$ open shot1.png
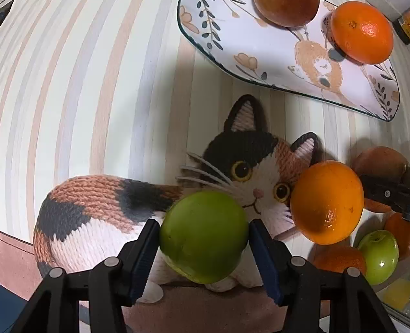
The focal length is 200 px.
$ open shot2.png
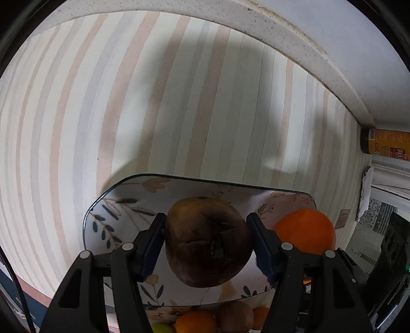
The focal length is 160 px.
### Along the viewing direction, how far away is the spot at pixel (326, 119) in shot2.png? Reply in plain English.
The camera is 186 millimetres from the spot at pixel (326, 119) in shot2.png.

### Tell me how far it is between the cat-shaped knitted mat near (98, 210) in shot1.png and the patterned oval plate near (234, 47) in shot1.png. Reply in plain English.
Around 178 millimetres, point to point.

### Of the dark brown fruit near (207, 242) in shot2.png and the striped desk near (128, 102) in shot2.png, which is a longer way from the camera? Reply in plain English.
That's the striped desk.

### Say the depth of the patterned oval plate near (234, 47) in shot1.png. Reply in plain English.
Roughly 150 millimetres.

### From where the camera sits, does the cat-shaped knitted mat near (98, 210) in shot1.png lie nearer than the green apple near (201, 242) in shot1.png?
no

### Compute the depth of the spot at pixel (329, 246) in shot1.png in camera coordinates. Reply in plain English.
It's 154 millimetres away.

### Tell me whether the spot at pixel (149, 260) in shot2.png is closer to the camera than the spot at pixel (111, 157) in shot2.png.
yes

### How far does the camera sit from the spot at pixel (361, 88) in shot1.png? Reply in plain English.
I'd say 163 millimetres.

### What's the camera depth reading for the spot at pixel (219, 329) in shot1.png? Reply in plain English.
Close to 144 millimetres.

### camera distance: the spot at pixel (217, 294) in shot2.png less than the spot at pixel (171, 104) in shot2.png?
no

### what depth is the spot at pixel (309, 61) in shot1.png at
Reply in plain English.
Looks like 158 millimetres.

